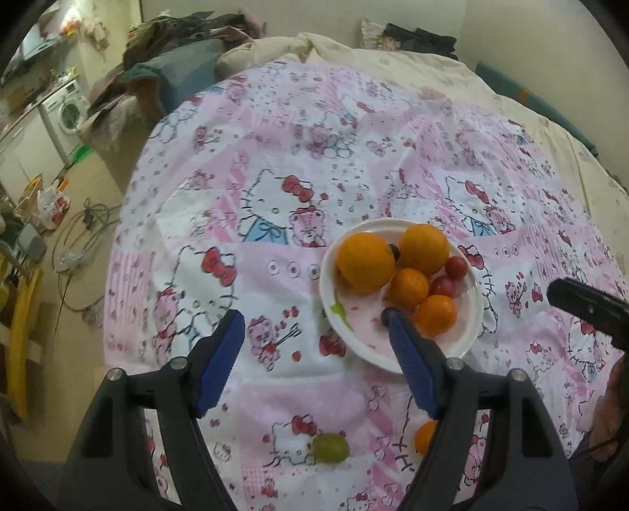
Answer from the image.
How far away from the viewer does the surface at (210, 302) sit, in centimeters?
I'd estimate 22.5 cm.

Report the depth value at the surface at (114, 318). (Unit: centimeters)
Around 22.4 cm.

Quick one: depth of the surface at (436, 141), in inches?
16.8 in or so.

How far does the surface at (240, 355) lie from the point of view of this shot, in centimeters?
Somewhere near 20.6 cm.

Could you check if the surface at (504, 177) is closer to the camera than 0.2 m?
No.

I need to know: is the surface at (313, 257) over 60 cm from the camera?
No.

